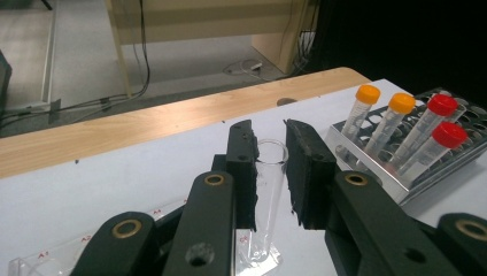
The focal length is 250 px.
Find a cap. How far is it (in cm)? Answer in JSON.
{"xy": [448, 135], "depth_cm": 19.5}
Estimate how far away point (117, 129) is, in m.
0.38
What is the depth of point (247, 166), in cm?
8.1
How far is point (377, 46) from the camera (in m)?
1.18
